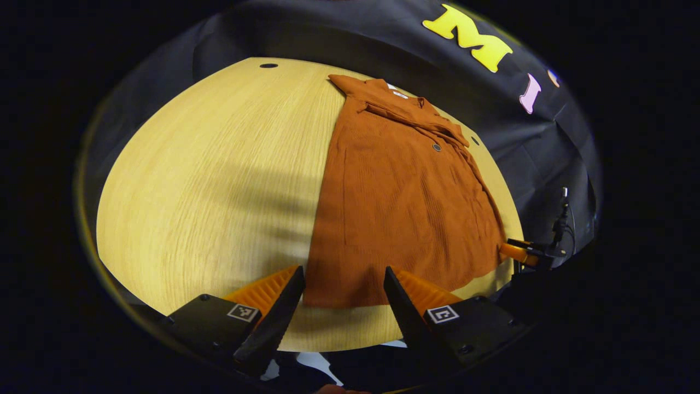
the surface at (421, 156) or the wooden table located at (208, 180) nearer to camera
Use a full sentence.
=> Between the surface at (421, 156) and the wooden table located at (208, 180), the lens is nearest to the wooden table located at (208, 180).
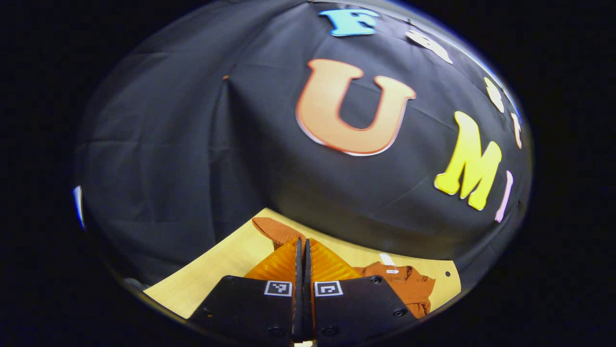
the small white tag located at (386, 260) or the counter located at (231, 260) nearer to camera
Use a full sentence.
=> Between the small white tag located at (386, 260) and the counter located at (231, 260), the lens is nearest to the counter.
